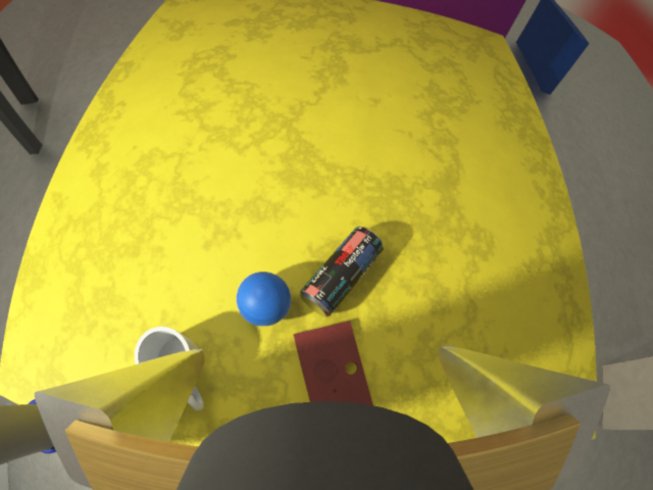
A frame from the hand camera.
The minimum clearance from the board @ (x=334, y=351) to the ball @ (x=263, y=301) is 0.028 meters.
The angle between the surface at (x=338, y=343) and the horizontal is 0 deg.
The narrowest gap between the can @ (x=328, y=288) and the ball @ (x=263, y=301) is 0.013 meters.
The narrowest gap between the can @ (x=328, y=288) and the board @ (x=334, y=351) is 0.013 meters.
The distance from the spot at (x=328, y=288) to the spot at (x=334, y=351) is 0.091 meters.
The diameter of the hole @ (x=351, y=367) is 0.018 meters.
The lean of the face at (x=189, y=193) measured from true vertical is 90 deg.
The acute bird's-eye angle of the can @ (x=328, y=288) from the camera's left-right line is 51 deg.
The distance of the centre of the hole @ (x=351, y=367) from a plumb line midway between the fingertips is 0.070 meters.
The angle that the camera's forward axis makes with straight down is 23 deg.
